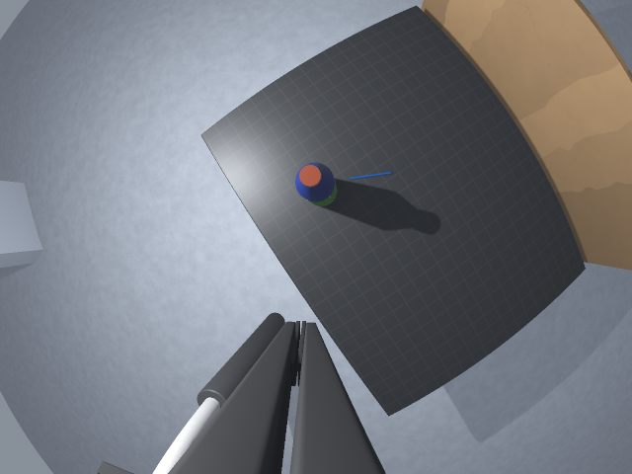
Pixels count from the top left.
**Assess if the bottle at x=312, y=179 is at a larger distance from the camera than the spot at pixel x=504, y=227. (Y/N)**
N

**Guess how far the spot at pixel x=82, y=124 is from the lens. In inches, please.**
55.7 inches

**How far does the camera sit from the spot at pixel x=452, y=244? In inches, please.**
22.6 inches

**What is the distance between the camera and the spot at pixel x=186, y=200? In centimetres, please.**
134.4 centimetres

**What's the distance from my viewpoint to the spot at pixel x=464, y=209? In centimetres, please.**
56.8 centimetres

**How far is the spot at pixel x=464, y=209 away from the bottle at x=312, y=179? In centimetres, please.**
35.7 centimetres

